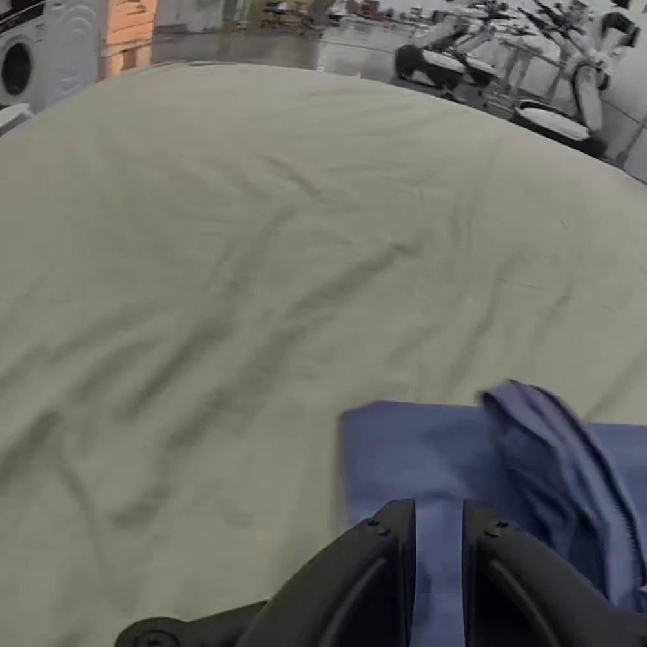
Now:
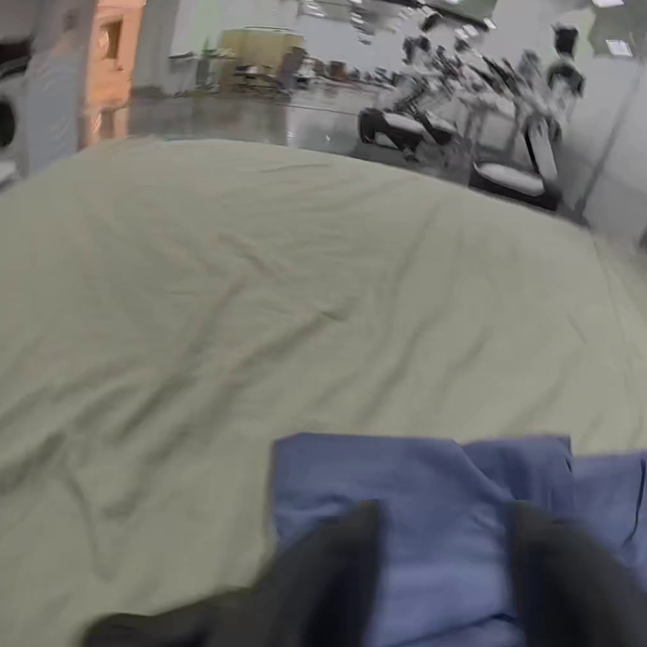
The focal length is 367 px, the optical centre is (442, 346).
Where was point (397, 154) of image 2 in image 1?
[435, 91]
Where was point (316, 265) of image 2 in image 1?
[375, 191]
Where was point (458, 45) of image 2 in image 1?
out of view
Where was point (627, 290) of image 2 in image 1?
out of view
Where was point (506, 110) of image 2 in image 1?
[551, 55]
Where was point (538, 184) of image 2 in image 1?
[583, 132]
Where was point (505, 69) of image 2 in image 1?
[557, 13]
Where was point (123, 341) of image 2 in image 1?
[140, 279]
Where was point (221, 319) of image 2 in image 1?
[265, 249]
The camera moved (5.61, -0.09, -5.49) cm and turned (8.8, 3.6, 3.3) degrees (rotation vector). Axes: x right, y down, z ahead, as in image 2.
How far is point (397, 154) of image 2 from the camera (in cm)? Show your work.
Same point in image 1: (435, 91)
Lens distortion: too large to triangulate
Depth ≈ 348.7 cm
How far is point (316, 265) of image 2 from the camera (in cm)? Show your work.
Same point in image 1: (375, 191)
Lens distortion: too large to triangulate
Depth ≈ 43.8 cm
